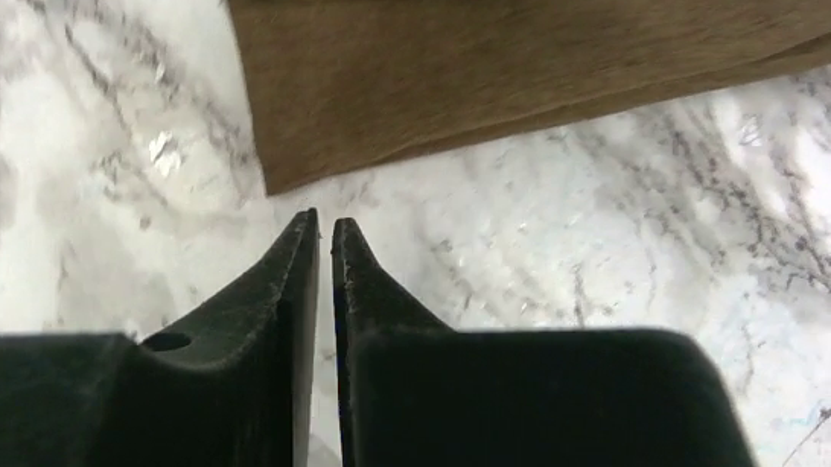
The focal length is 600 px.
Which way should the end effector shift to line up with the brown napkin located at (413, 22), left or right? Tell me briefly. Confirmed: right.
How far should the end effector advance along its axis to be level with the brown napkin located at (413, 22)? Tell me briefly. Something like 0.087 m.
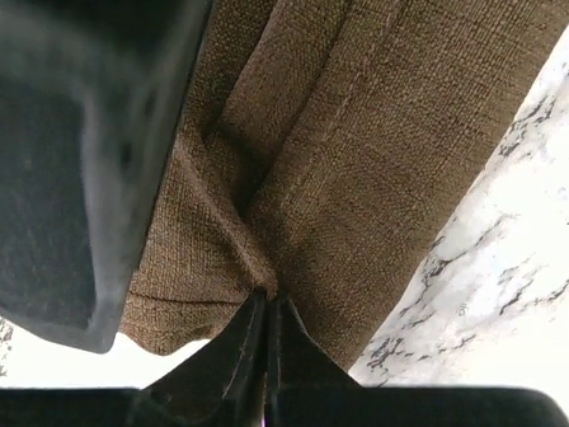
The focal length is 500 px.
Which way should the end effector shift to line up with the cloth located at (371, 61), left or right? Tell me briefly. Confirmed: right.
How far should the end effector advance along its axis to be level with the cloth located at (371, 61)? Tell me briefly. Something like 0.030 m.
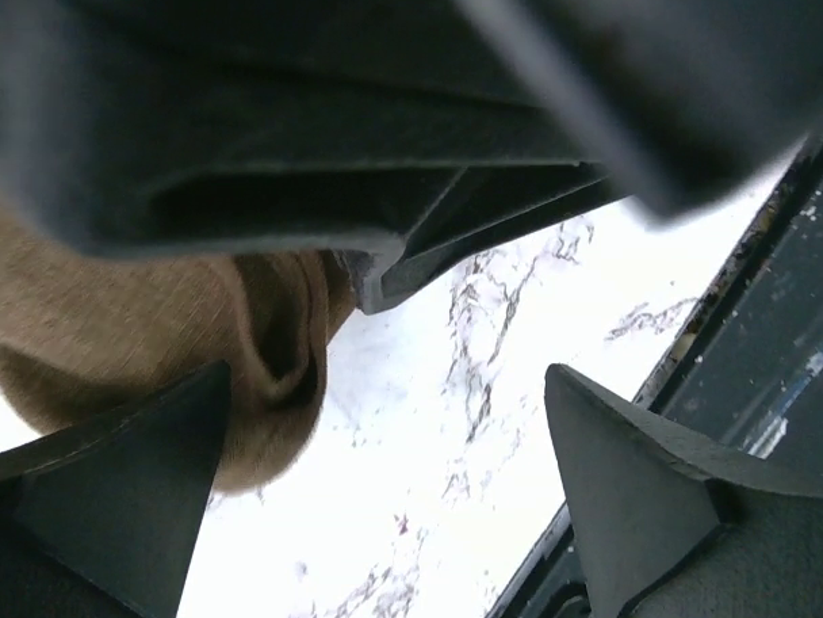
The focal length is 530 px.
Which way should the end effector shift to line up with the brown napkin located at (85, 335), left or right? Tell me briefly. Confirmed: left.
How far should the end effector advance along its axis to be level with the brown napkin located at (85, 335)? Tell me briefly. Something like 0.014 m.
